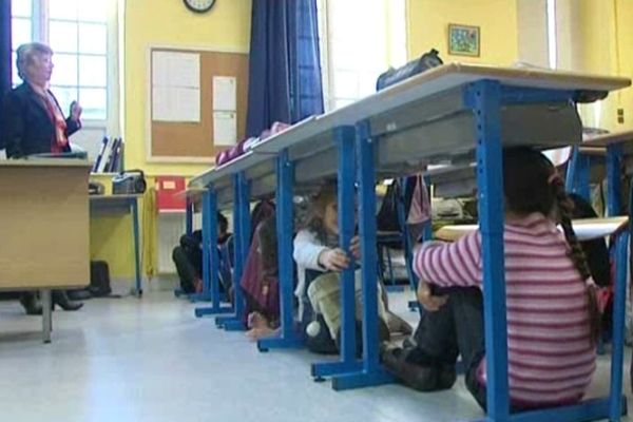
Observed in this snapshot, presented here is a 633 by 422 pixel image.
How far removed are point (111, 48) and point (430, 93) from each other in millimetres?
4495

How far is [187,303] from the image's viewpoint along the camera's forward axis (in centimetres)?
418

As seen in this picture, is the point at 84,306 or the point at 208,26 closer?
the point at 84,306

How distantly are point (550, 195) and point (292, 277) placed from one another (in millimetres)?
1276

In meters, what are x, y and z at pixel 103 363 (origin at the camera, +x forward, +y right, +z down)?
(2.23, -0.66, 0.48)

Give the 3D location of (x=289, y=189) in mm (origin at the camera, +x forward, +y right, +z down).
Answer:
(2439, -92, -74)

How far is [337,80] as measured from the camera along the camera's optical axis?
5.91 metres

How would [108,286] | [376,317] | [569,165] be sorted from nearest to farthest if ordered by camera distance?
1. [376,317]
2. [569,165]
3. [108,286]

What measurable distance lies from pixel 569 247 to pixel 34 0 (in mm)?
4890

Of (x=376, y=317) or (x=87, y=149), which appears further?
(x=87, y=149)

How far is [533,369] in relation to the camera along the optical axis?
133 cm

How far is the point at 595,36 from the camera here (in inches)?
221

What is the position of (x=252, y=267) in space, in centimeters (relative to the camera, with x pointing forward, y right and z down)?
(288, -26, 23)

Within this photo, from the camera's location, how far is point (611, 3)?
18.2ft

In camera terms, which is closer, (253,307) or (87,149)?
(253,307)

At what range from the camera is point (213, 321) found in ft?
10.7

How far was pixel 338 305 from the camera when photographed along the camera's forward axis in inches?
89.0

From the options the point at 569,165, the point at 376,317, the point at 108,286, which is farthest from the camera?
the point at 108,286

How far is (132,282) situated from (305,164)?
124 inches

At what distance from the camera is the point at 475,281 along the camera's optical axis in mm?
1358

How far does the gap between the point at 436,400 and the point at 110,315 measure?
235 centimetres

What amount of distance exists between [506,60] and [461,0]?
0.64 m

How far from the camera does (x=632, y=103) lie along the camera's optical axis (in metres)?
5.43
